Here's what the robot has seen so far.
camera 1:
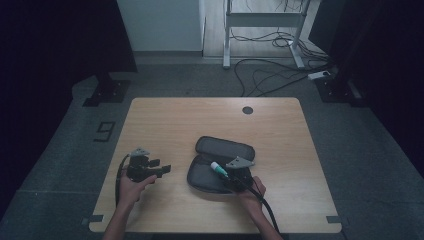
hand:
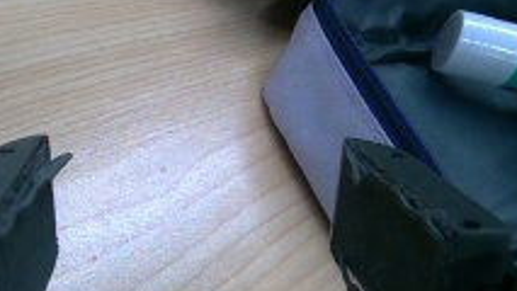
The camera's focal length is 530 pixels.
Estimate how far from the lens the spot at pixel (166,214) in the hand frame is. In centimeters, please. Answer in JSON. {"result_cm": 16.2}
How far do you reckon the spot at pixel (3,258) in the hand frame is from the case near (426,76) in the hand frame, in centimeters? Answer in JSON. {"result_cm": 21.3}
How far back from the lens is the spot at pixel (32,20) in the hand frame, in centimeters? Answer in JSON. {"result_cm": 17.8}
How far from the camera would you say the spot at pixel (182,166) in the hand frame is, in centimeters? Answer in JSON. {"result_cm": 17.5}
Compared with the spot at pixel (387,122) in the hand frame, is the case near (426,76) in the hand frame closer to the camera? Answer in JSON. {"result": false}
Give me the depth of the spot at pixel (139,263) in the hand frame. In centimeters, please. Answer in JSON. {"result_cm": 14.9}
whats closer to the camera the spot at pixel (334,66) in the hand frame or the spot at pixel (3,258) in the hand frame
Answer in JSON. {"result": "spot at pixel (3,258) in the hand frame"}
